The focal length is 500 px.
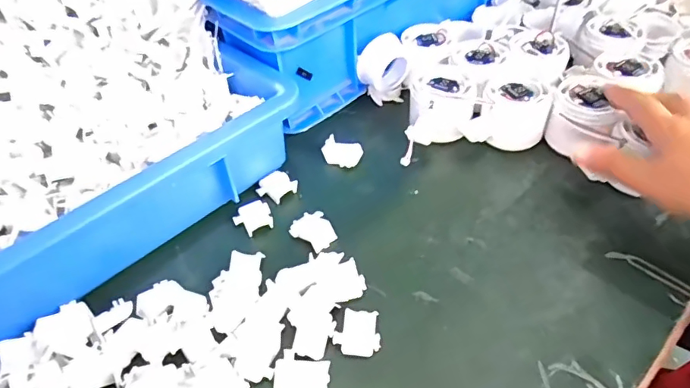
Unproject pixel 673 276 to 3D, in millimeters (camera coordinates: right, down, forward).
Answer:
(232, 59, 350)

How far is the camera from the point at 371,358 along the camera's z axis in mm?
321

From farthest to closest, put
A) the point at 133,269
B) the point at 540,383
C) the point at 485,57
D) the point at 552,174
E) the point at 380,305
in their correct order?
the point at 485,57, the point at 552,174, the point at 133,269, the point at 380,305, the point at 540,383

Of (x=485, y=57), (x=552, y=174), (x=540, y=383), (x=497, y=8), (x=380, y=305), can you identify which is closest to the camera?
(x=540, y=383)

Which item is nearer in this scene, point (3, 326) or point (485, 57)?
point (3, 326)

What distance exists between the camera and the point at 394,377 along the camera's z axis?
313 millimetres

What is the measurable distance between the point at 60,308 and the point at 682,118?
454 mm

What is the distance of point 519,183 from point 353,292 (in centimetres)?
17.6

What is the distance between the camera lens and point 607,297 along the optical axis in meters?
0.343

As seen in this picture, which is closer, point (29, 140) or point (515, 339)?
point (515, 339)

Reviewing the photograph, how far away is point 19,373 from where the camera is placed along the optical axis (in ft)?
1.014

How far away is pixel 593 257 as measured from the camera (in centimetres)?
36.9

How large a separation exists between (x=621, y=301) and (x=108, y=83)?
0.432 metres

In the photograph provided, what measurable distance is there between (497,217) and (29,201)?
353 mm

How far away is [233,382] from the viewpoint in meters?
0.312

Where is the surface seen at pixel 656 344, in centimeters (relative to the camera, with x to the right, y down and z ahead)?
(19.9, 9.6, 31.8)

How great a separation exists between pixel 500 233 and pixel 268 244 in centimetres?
18.2

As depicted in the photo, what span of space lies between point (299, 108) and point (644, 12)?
40.4cm

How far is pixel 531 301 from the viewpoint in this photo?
34.4cm

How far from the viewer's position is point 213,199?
39.5 cm

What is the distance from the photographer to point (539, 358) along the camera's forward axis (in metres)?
0.316

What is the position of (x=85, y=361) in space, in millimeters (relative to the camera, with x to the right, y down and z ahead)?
(-168, 108, 321)

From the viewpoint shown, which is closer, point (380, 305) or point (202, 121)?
point (380, 305)
